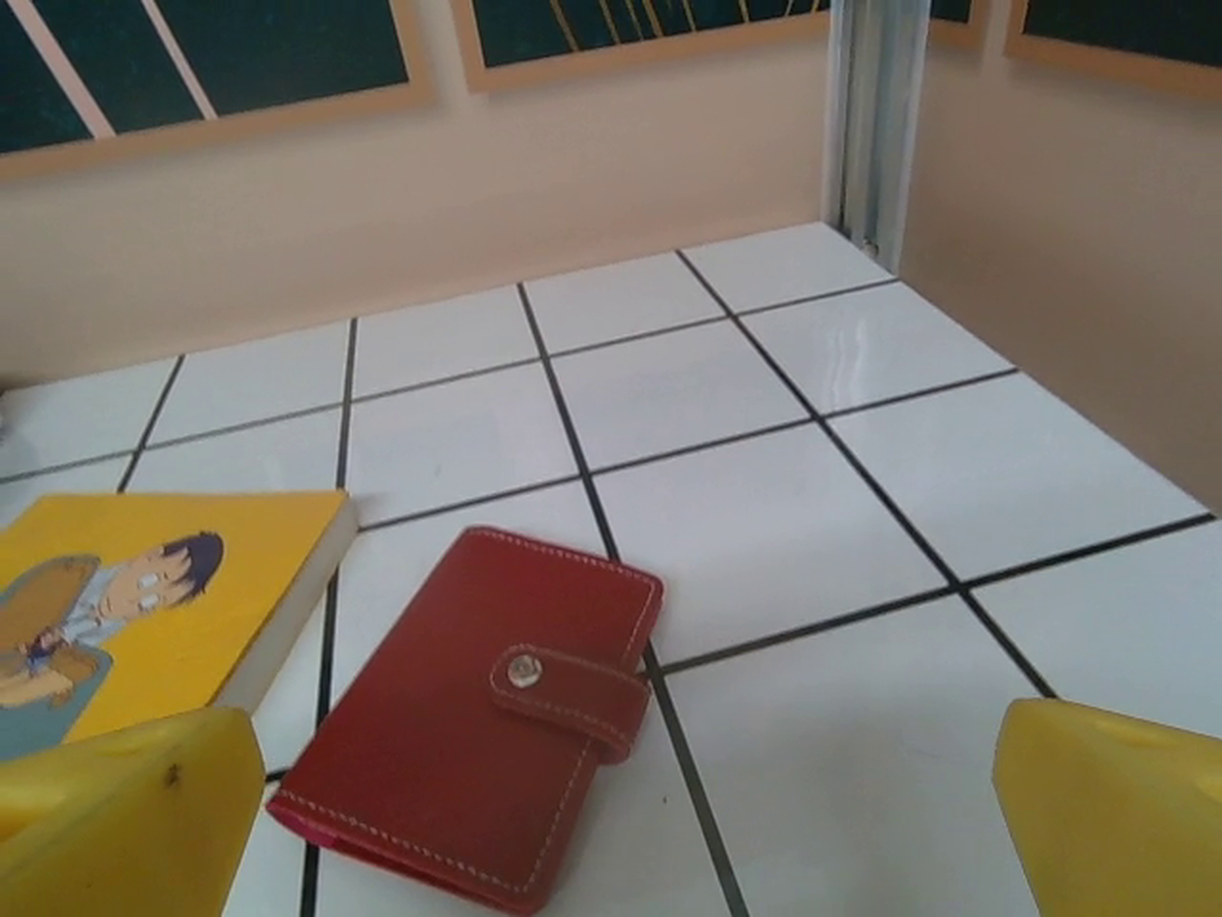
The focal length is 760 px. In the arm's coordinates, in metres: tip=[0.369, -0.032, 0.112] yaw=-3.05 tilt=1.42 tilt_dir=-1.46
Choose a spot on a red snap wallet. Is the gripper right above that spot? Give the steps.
Red snap wallet: at (476, 700)
Where the gripper would land: below the image
Error right in the image ≈ -0.050 m
Error up in the image ≈ 0.076 m
Image right, in the arm's axes = (cos(yaw), sin(yaw)) = (cos(-3.05), sin(-3.05)) = (-0.996, -0.091)
Image up, in the arm's axes = (-sin(yaw), cos(yaw)) = (0.091, -0.996)
Move = error right × image right + error up × image up = -0.050 × (-0.996, -0.091) + 0.076 × (0.091, -0.996) = (0.057, -0.071) m
Goal = tip + move = (0.369, -0.032) + (0.057, -0.071) = (0.426, -0.103) m
Length of the move = √(0.057² + (-0.071)²) = 0.091 m
Lined up (within 0.02 m)? 0.091 ≥ 0.02, so no
